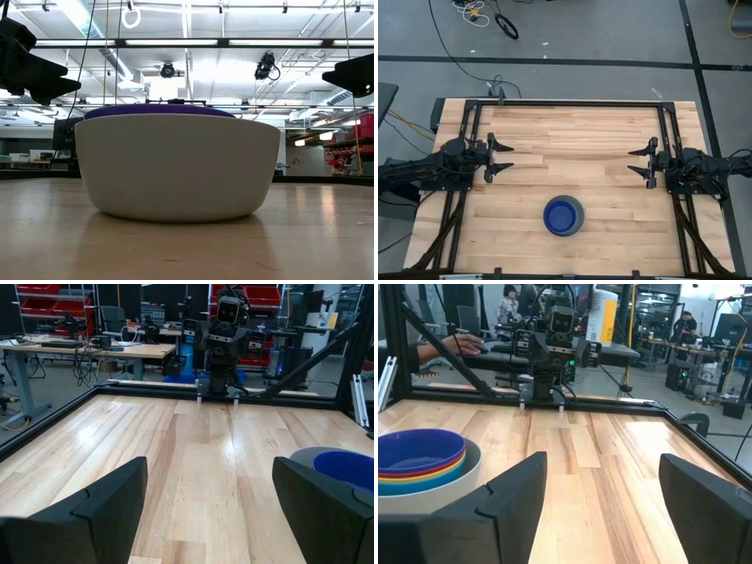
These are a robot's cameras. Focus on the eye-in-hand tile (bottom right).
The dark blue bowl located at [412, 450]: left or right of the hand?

Left, judging by the image.

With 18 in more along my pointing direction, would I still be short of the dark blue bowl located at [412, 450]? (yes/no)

no

